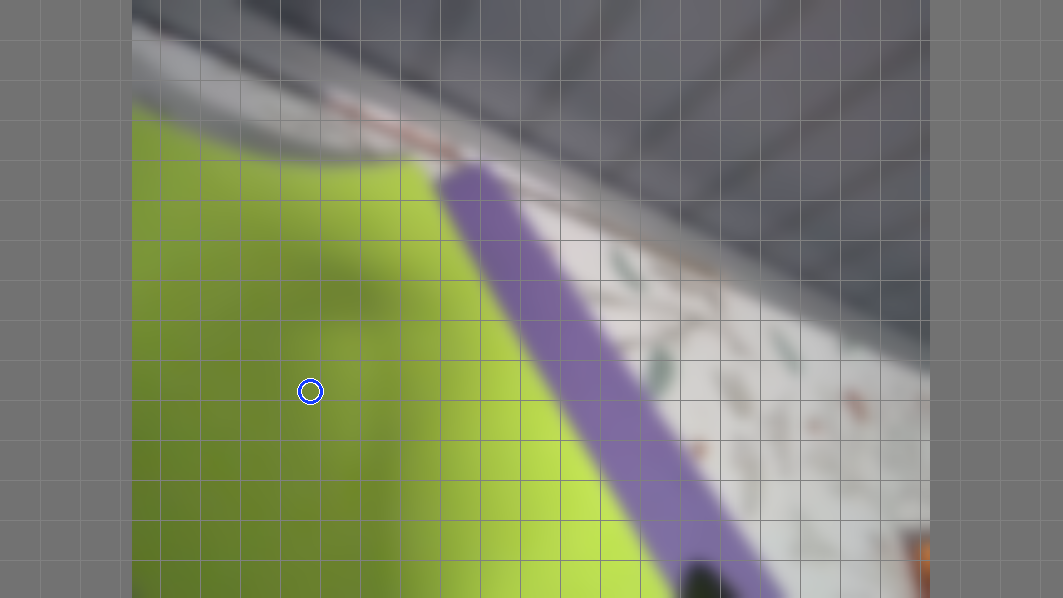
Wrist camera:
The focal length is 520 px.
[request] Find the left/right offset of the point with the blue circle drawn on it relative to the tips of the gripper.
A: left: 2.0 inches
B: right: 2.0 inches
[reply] A
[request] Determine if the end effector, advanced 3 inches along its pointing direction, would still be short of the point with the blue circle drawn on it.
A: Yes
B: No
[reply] B
